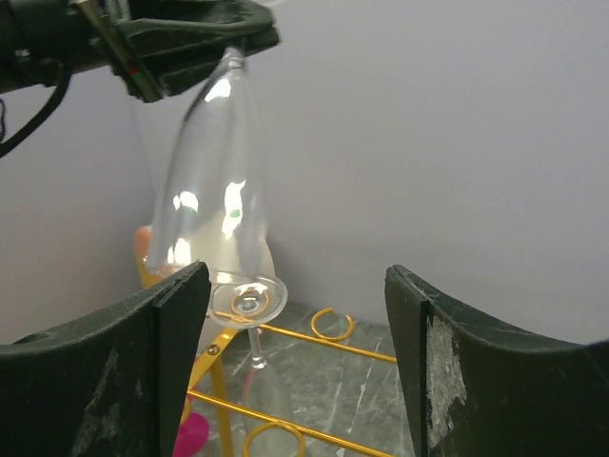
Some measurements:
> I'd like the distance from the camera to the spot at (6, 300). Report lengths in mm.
586 mm
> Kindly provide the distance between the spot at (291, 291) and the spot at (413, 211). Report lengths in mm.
335 mm
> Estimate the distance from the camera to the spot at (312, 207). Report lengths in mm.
719 mm
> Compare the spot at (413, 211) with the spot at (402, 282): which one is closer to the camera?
the spot at (402, 282)
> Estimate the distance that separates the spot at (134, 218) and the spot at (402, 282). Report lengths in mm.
794 mm
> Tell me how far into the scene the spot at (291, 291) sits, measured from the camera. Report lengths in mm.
833 mm
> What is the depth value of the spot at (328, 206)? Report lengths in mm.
704 mm
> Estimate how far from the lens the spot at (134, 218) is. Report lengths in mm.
804 mm
